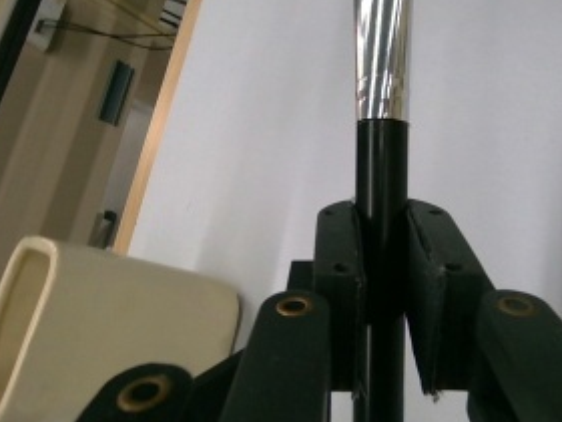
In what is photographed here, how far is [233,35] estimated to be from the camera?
1.310 feet

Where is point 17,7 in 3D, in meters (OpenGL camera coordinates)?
(-0.581, 0.453, -1.045)

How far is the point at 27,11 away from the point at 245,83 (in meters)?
0.951

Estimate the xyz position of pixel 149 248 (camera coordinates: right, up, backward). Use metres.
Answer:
(-0.113, -0.032, -0.396)

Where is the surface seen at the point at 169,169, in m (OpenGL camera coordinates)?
(-0.100, 0.038, -0.415)

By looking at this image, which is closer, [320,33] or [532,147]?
[532,147]

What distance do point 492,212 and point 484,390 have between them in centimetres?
11.9

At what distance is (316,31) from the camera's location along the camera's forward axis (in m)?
0.303

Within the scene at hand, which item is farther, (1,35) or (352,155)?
(1,35)

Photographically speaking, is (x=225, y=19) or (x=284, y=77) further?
(x=225, y=19)

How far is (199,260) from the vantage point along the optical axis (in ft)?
1.078

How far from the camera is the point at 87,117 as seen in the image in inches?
57.25

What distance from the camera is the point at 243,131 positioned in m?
0.336

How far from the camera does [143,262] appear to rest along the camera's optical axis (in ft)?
0.762

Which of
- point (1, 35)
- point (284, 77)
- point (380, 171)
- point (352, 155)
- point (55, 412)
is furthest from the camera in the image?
point (1, 35)

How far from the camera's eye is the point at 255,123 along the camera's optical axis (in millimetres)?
326

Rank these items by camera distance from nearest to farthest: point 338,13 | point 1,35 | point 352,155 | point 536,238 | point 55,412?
point 536,238 → point 55,412 → point 352,155 → point 338,13 → point 1,35

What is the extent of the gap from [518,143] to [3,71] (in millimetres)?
1122

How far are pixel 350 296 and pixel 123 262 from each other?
0.172 metres

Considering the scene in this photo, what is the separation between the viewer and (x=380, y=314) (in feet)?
0.307

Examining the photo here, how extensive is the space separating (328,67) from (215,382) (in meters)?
0.249

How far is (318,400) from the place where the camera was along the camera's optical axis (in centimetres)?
5.2

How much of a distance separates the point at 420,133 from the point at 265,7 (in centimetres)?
22.5
